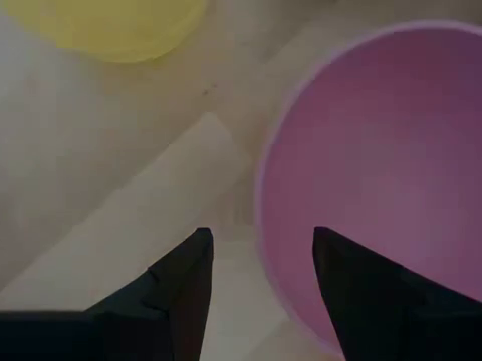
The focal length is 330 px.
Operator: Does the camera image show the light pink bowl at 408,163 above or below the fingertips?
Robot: above
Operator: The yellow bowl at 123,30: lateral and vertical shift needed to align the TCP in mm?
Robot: left by 77 millimetres, then up by 75 millimetres
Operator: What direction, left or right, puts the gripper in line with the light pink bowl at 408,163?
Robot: right
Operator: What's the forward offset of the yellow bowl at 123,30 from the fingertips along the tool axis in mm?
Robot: 112 millimetres
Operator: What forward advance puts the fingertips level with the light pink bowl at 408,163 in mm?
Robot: 97 millimetres
